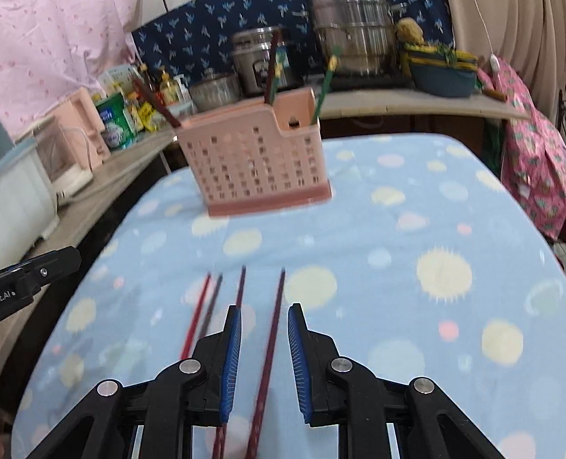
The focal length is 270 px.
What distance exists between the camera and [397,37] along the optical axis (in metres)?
0.73

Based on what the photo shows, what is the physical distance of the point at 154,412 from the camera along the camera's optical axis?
0.163 ft

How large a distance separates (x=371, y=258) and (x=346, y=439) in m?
0.24

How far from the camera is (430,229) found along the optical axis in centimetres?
28.4

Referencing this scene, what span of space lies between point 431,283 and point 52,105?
42.23 inches

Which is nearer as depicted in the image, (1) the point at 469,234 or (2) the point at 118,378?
(2) the point at 118,378

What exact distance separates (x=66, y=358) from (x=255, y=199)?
34.1 centimetres

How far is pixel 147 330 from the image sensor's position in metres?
0.26

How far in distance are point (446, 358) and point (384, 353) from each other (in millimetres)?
55

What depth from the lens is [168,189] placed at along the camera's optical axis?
52.7cm

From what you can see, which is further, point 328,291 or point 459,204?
point 459,204

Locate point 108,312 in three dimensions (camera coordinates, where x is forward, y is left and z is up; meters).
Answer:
(0.287, 0.224, -0.105)

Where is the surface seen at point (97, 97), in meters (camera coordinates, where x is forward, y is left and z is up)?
(0.796, 0.710, 0.537)

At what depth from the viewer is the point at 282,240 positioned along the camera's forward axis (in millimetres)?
323

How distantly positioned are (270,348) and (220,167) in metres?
0.24

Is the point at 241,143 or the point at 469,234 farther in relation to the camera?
the point at 241,143

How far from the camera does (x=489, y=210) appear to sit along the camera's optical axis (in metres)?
0.28

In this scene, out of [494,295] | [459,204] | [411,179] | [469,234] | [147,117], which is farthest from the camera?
[147,117]

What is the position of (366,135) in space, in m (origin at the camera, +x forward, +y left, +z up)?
(0.708, -0.235, 0.265)

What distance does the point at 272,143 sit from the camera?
1.064 feet

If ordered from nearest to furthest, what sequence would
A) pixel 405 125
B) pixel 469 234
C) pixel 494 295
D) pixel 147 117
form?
pixel 494 295 < pixel 469 234 < pixel 405 125 < pixel 147 117

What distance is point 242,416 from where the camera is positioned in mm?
174

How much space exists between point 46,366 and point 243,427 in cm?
29.4
